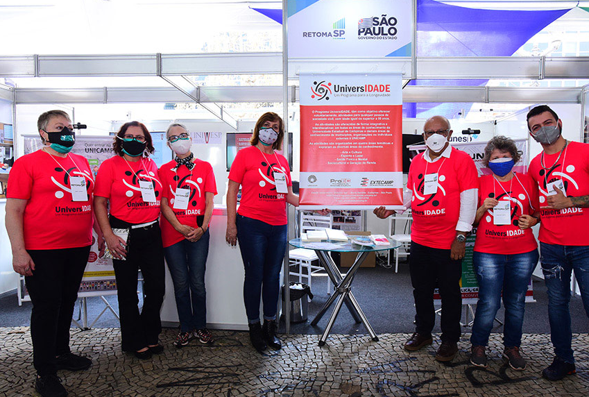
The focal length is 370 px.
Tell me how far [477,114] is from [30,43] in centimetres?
721

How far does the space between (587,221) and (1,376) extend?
379 cm

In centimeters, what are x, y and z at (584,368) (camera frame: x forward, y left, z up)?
(244, -197, -116)

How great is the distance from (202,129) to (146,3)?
8.29 feet

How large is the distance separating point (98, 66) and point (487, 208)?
3612mm

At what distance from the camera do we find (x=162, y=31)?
12.9ft

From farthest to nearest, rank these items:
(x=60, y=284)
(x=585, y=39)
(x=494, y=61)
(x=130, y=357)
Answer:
(x=585, y=39)
(x=494, y=61)
(x=130, y=357)
(x=60, y=284)

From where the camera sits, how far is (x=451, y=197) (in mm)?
2446

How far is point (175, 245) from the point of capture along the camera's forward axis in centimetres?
277

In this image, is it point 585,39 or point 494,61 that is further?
point 585,39

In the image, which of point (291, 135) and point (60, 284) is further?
point (291, 135)

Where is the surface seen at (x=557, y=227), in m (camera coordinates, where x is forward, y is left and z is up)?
(2.18, -1.58, -0.18)

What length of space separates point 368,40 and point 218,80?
125 inches

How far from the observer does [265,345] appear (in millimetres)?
2764

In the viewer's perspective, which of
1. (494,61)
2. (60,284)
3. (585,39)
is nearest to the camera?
(60,284)

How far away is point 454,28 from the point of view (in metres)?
3.23

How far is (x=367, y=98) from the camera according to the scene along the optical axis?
2.92 m

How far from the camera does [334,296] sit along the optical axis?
3.09m

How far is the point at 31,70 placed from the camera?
372cm

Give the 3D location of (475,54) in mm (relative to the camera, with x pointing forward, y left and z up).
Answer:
(3369, -1658, 1316)

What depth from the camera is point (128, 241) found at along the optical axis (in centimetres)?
254

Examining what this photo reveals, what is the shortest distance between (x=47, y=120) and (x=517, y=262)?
3056 millimetres

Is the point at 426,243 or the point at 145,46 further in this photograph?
the point at 145,46
